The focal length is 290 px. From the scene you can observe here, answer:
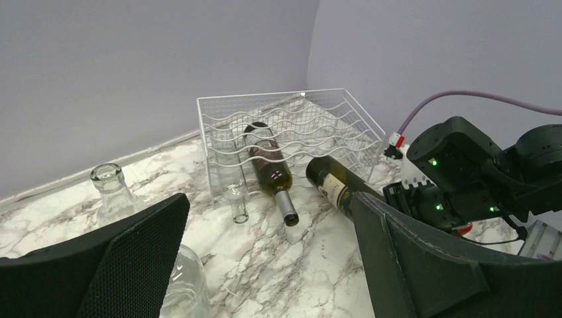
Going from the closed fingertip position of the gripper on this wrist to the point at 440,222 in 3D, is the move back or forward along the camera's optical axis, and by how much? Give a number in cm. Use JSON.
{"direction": "forward", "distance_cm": 21.9}

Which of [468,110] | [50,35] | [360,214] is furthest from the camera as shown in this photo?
[468,110]

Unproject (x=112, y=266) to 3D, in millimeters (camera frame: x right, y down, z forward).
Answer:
(-49, 30, 82)

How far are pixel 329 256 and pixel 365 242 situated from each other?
1.433 ft

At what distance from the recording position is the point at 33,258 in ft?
0.22

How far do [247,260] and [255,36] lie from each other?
0.57 metres

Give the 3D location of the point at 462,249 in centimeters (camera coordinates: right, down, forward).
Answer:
(4.8, 2.3, 7.6)

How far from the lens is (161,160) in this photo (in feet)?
2.27

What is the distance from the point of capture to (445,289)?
68 mm

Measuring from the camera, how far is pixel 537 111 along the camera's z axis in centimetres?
55.8

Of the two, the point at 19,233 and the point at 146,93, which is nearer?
the point at 19,233

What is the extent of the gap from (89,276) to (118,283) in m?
0.01

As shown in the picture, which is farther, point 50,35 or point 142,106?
point 142,106

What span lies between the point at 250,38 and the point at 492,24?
54.0 cm

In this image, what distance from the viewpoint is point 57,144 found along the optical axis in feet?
1.90

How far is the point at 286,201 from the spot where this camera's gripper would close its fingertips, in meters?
0.41

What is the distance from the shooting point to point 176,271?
330mm

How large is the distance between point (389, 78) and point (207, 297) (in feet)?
2.24

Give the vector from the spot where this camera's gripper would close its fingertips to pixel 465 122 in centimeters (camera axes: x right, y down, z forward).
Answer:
(20.5, -6.2, 15.9)

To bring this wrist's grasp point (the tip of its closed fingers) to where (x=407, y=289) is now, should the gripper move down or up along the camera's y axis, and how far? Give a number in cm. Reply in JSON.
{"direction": "down", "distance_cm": 2.0}

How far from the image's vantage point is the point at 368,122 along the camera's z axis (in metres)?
0.87

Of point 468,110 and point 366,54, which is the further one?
point 366,54

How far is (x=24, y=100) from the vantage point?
0.50 meters

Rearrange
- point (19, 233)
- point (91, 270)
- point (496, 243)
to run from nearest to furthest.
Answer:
point (91, 270) → point (19, 233) → point (496, 243)

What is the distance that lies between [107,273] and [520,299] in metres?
0.10

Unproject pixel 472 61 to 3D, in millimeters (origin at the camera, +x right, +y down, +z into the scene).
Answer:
(407, -217, 613)

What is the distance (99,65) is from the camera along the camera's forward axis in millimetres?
551
